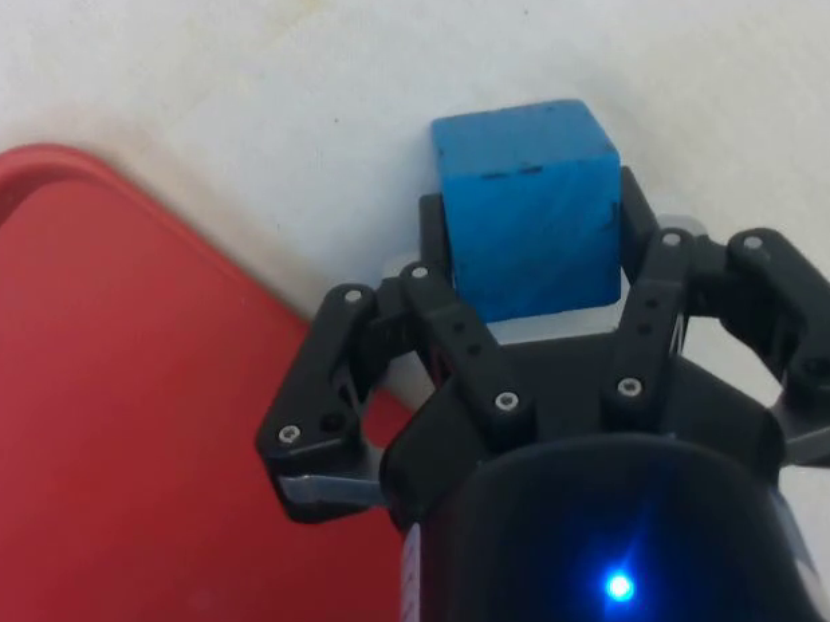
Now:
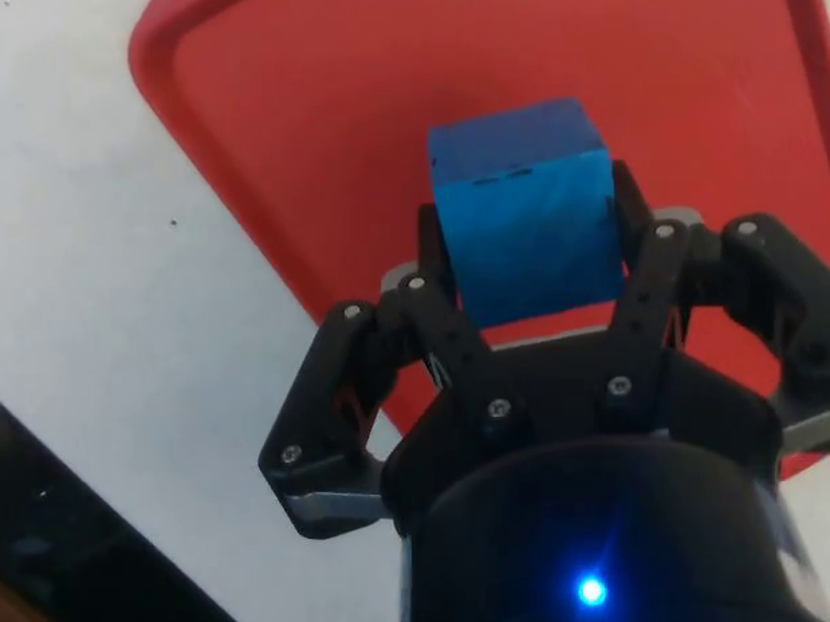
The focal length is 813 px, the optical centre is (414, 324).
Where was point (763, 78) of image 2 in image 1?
hidden
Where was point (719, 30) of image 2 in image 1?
[252, 380]
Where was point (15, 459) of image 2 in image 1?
out of view
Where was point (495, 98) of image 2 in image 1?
[63, 501]
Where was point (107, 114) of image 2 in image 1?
out of view
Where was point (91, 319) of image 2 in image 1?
out of view
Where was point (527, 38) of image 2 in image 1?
[60, 444]
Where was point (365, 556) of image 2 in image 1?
out of view
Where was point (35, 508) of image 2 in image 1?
out of view
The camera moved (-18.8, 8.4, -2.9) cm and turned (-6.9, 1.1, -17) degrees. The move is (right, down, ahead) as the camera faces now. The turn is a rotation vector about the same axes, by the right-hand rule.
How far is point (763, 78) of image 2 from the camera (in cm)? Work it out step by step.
Same point in image 1: hidden, so can't triangulate
Depth ≈ 34.5 cm
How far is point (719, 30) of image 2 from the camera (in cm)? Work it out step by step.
Same point in image 1: (252, 380)
Lens distortion: small
Without the rotation = (252, 380) rotated by (6.9, -1.1, 17) degrees = (241, 231)
Disparity in x = 241 - 719 = -478 px
Pixels from centre = 241 - 414 = -173 px
Depth = (focal length × move right - pixels from centre × move ahead) / disparity = (813 × (-18.8) - (-173) × (-2.9)) / (-478) = (-15284.4 - 501.7) / (-478) = -15786.1 / (-478) = 33.0 cm
